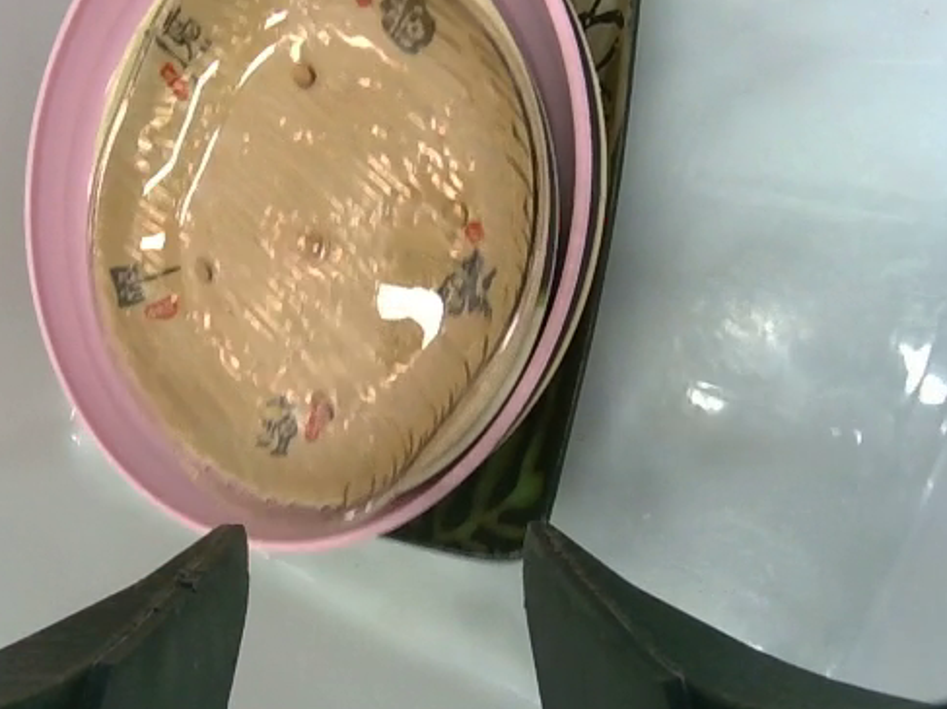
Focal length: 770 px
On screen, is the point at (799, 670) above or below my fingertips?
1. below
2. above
1
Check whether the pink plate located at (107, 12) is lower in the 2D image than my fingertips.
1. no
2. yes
1
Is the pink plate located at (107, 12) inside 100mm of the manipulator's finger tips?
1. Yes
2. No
2
